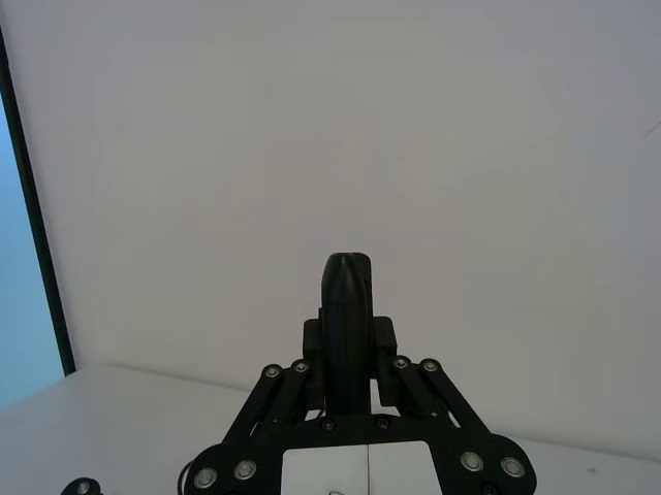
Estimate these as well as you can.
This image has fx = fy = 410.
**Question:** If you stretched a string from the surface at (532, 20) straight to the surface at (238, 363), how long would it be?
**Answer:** approx 61.4 cm

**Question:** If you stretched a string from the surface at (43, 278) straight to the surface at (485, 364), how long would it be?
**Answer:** approx 82.1 cm

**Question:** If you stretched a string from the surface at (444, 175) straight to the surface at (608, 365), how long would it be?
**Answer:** approx 28.8 cm

